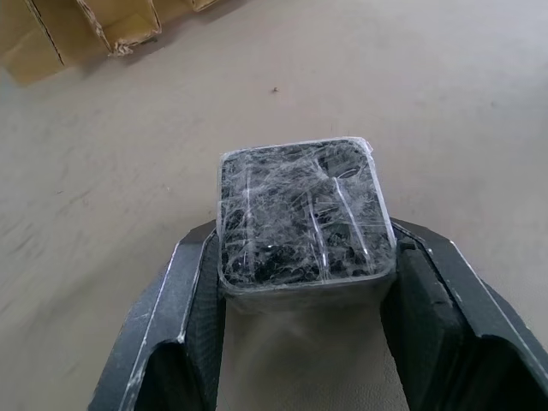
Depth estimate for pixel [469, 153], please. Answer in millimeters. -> approximately 121 millimeters
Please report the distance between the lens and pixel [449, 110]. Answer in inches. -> approximately 5.3 inches
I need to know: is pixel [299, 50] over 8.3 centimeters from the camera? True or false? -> true
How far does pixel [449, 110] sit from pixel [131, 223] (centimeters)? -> approximately 12.8 centimeters
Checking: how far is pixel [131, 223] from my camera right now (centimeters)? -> approximately 11.5 centimeters
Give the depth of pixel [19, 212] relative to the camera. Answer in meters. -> approximately 0.122 meters
